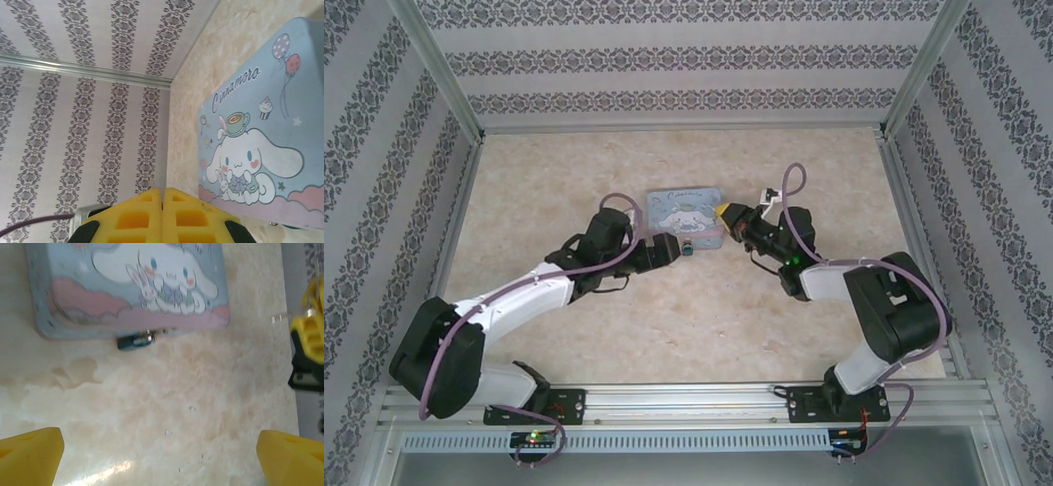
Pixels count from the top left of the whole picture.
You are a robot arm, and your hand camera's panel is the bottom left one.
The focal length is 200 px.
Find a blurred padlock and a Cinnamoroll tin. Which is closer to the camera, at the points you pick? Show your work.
Blurred padlock: at (134, 340), depth: about 18.8 cm
Cinnamoroll tin: at (76, 293), depth: about 10.9 cm
Depths: 10.9 < 18.8
Closer to the camera: Cinnamoroll tin
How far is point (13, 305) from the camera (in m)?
0.152
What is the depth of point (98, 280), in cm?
11.8
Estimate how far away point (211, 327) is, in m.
0.189
